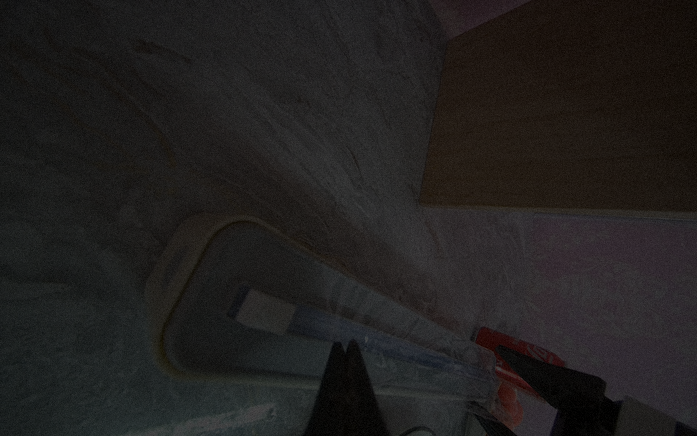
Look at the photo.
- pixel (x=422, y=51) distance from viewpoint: 10.6in.
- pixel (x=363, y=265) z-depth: 8.7in.
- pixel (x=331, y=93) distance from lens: 7.3in.
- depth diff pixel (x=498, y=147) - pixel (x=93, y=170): 5.0in.
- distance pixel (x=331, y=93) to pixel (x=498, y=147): 6.4in.
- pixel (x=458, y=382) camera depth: 8.8in.
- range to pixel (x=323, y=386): 2.8in.
